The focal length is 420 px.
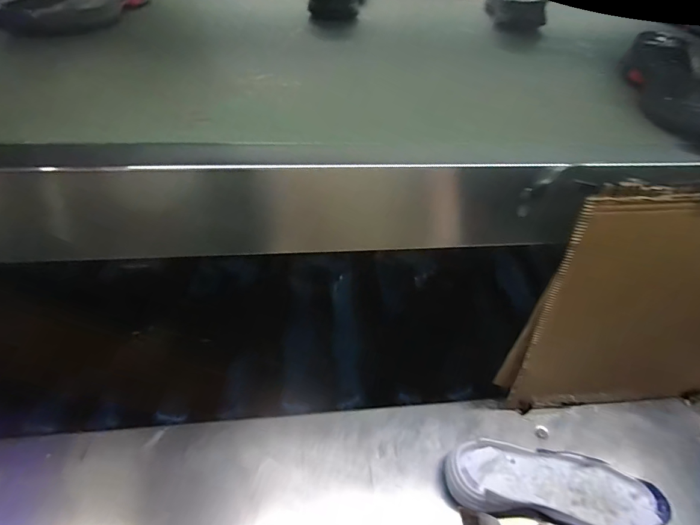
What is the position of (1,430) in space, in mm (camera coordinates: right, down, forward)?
(-545, 264, 700)

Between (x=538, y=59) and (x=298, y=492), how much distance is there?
0.717m

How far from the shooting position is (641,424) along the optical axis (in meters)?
0.640

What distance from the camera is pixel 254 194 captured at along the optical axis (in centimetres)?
84.1

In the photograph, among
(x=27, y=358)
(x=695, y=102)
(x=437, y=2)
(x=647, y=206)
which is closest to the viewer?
(x=647, y=206)

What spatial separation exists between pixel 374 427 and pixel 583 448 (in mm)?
317

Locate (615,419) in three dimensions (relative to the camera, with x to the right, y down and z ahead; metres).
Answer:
(0.425, 0.252, 0.636)

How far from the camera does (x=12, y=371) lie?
722 millimetres

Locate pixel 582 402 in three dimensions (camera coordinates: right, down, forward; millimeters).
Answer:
(381, 228, 653)

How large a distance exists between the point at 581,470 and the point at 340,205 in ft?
1.954

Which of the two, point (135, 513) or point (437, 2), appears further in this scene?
point (437, 2)

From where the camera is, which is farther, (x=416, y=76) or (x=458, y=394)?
(x=458, y=394)

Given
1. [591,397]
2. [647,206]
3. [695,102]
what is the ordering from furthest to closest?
[591,397] → [695,102] → [647,206]

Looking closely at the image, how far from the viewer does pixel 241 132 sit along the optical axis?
1.344 ft

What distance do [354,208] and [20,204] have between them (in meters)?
0.502

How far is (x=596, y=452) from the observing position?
594 mm

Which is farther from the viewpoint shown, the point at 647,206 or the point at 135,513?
the point at 135,513

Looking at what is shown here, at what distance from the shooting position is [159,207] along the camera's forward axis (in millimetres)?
797

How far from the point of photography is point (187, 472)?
1.915 feet

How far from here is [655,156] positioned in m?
0.371

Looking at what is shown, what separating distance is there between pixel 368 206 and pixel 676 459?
65.2 centimetres

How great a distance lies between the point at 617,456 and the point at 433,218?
0.472m

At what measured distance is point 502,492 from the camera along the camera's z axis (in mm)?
527
